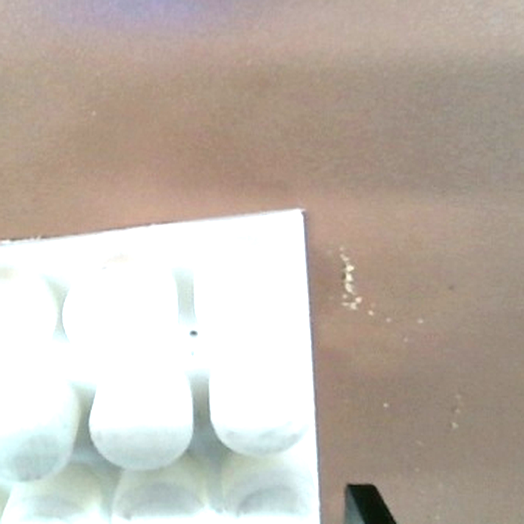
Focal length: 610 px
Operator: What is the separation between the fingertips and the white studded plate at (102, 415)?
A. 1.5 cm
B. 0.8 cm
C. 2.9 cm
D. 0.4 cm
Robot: C
